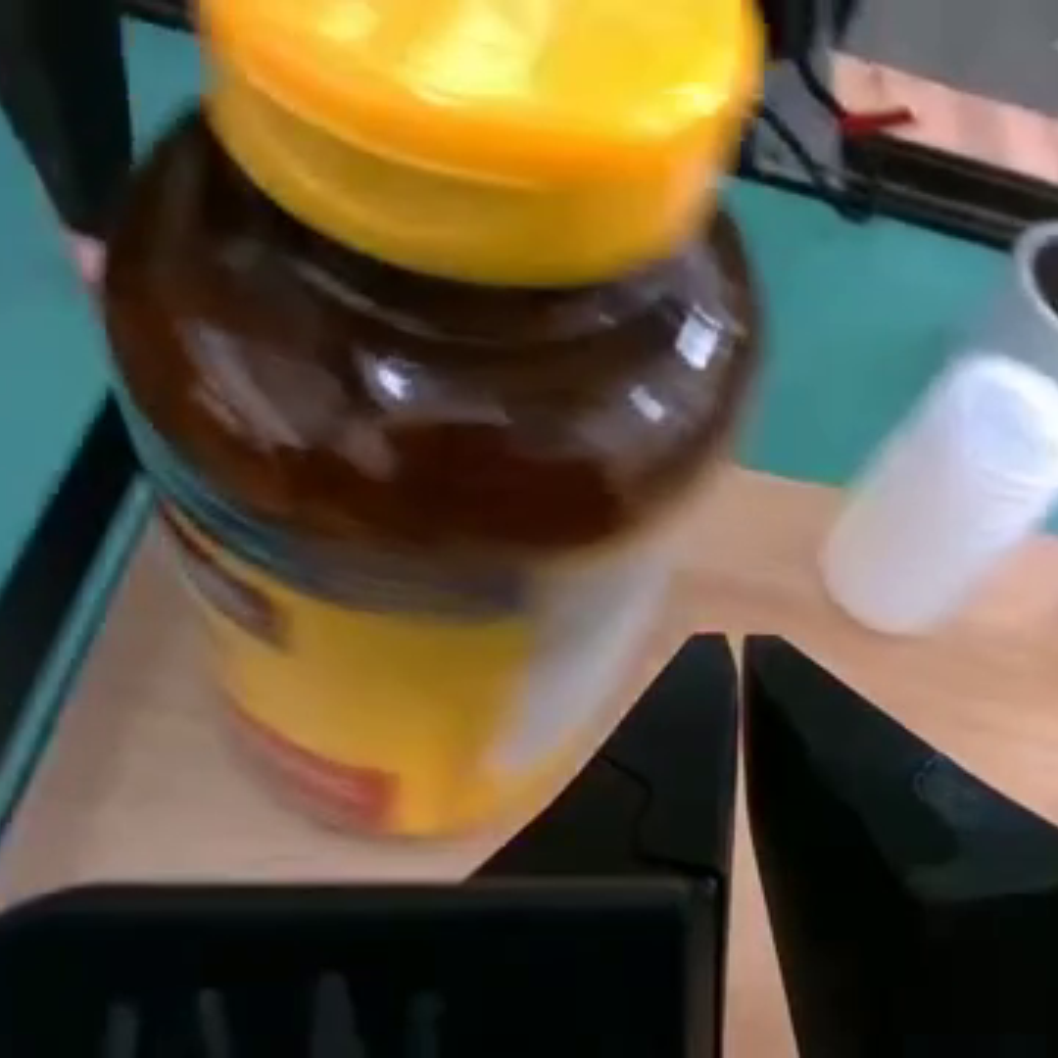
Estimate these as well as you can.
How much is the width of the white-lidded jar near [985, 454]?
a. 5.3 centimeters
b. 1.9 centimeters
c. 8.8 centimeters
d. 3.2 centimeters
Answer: d.
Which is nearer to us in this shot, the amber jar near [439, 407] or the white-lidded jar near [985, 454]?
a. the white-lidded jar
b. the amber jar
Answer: b.
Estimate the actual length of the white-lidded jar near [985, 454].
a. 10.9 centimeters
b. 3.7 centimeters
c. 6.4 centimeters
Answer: c.
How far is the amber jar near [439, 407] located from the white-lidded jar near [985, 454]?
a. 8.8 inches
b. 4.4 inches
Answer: b.
